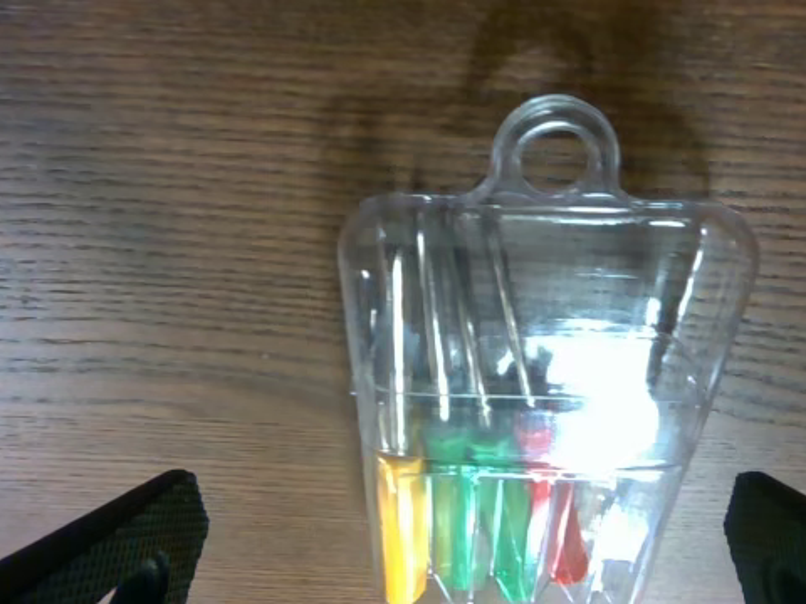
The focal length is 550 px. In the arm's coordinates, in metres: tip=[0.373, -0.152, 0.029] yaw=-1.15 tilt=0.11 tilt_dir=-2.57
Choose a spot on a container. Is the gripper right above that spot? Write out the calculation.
Container: pixel (543, 302)
Going straight down, the gripper lands at: (459, 393)
Error right in the picture ≈ 0.018 m
Error up in the picture ≈ 0.020 m
Picture right, in the arm's axes = (cos(yaw), sin(yaw)) = (cos(-1.15), sin(-1.15)) = (0.408, -0.913)
Picture up, in the arm's axes = (-sin(yaw), cos(yaw)) = (0.913, 0.408)
Move = error right × picture right + error up × picture up = 0.018 × (0.408, -0.913) + 0.020 × (0.913, 0.408) = (0.026, -0.008) m
Goal = tip + move = (0.373, -0.152) + (0.026, -0.008) = (0.399, -0.160) m
Distance to move = √(0.026² + (-0.008)²) = 0.027 m
Lined up (within 0.02 m)? 0.027 ≥ 0.02, so no
